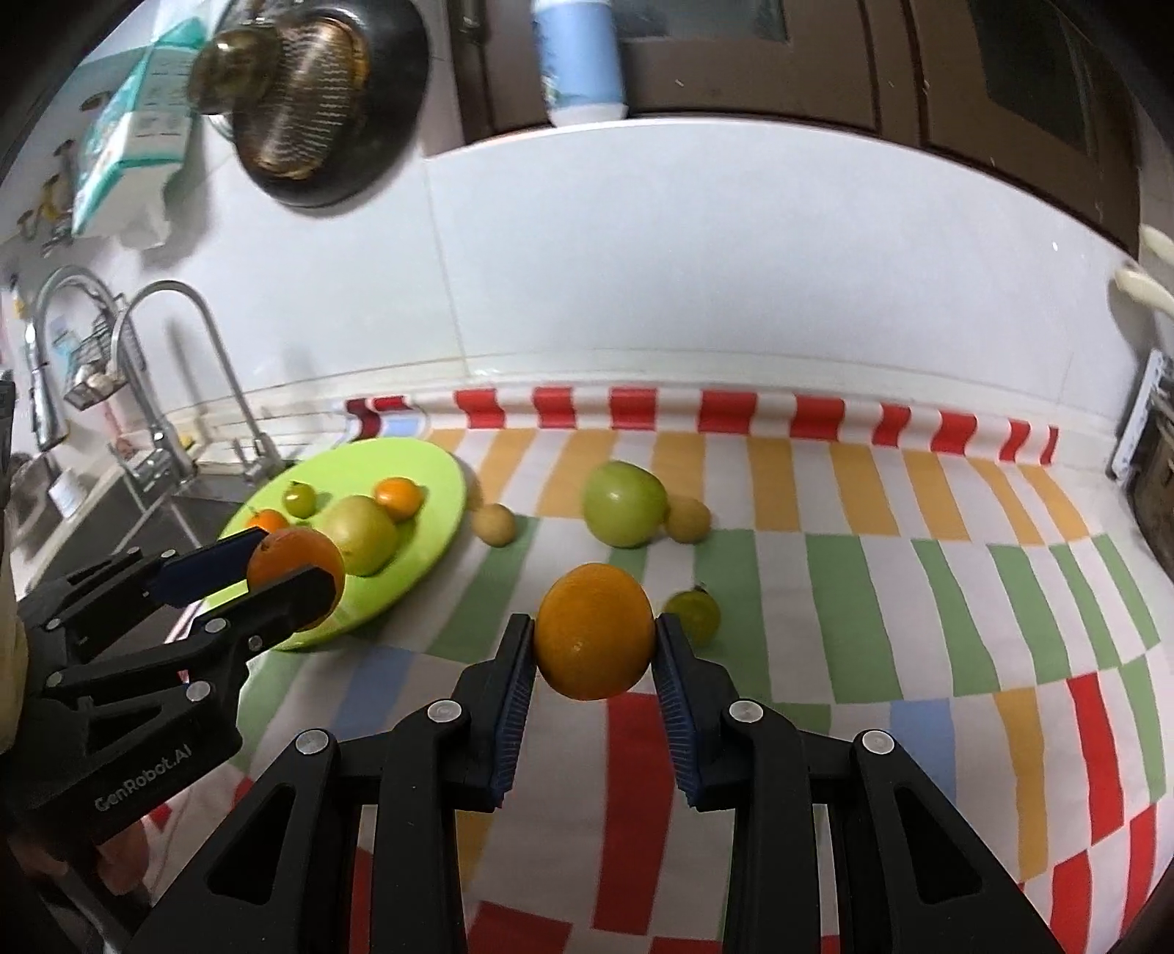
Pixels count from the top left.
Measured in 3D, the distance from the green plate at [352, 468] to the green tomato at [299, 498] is 5.9 cm.
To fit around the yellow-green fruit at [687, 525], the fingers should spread 2.6 cm.
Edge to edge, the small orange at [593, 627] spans 3.0 cm.
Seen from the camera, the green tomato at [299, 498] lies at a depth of 29.8 cm.
